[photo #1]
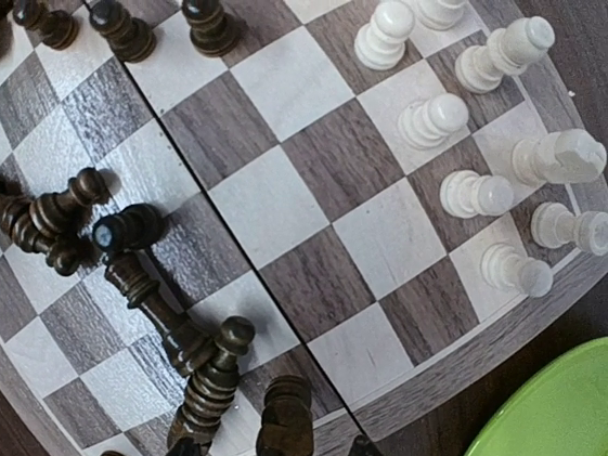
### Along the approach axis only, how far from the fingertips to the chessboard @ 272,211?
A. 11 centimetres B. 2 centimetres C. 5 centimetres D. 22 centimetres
C. 5 centimetres

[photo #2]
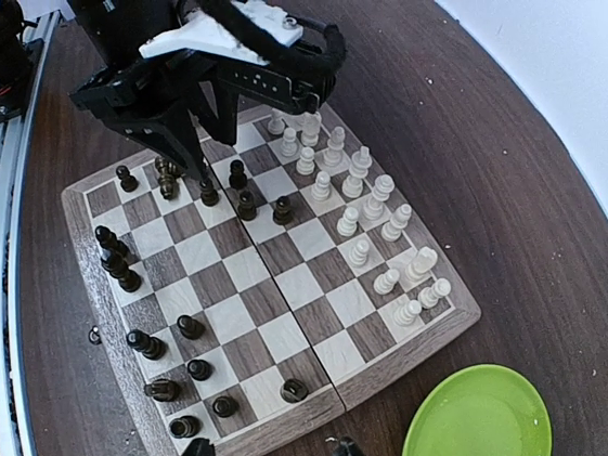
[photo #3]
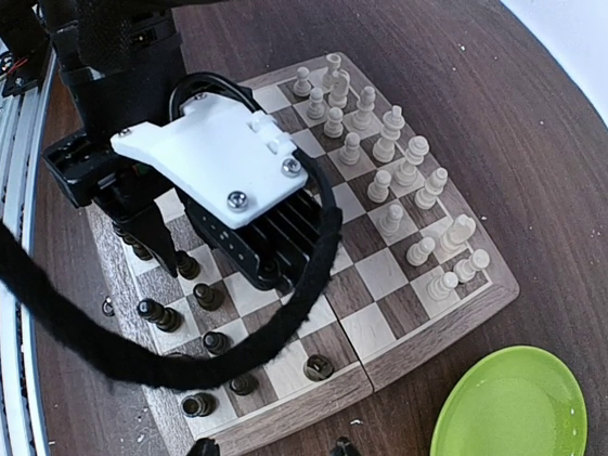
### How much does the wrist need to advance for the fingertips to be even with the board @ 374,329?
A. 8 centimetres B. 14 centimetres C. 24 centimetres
B. 14 centimetres

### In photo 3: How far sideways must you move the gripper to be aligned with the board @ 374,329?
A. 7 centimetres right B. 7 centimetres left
A. 7 centimetres right

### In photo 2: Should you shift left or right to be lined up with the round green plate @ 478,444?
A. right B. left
A. right

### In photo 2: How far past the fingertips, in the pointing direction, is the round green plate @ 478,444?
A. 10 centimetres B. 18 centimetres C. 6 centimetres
A. 10 centimetres

